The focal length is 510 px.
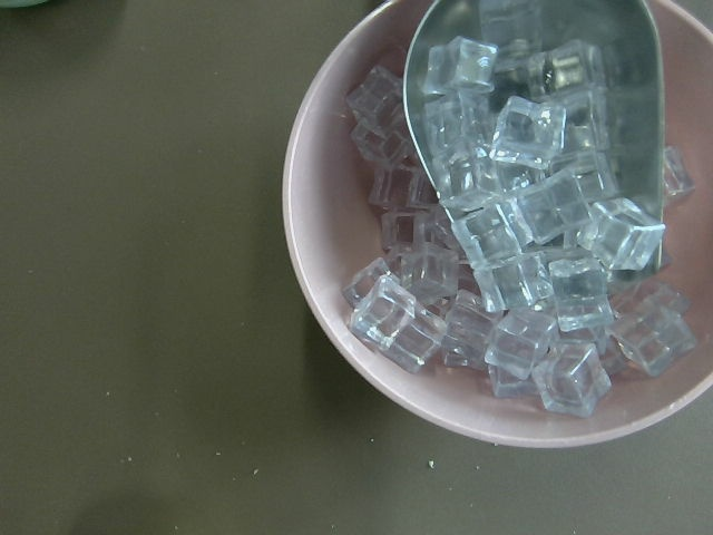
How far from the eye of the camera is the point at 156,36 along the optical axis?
325 mm

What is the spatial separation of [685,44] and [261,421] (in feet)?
0.911

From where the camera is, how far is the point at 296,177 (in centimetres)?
21.5

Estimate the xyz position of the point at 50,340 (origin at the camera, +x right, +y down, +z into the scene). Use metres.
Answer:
(-0.182, 0.044, 0.305)

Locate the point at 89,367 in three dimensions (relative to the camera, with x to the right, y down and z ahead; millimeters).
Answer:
(-158, 60, 302)

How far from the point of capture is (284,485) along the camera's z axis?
11.38 inches

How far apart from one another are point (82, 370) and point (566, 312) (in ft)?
0.875

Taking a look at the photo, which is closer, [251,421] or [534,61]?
[534,61]

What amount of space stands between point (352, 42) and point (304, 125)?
0.132 feet

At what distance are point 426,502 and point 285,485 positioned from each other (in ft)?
0.258

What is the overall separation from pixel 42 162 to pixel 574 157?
0.304 m

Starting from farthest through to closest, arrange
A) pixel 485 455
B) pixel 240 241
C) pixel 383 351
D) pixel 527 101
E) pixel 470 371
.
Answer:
pixel 240 241 > pixel 485 455 > pixel 470 371 > pixel 383 351 > pixel 527 101

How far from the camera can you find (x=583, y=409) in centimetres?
21.0

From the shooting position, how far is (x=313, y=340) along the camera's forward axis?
0.298 m

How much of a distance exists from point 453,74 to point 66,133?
24.4 cm

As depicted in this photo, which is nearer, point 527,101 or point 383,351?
point 527,101

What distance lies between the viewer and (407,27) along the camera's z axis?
0.229 meters

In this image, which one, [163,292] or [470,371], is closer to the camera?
[470,371]

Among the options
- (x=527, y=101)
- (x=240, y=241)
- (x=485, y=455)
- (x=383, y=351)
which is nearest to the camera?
(x=527, y=101)

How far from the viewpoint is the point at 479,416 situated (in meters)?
0.213

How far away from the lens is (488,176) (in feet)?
0.710

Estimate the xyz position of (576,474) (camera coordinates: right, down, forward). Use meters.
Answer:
(0.120, 0.115, 0.283)

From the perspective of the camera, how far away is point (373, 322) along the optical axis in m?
0.227
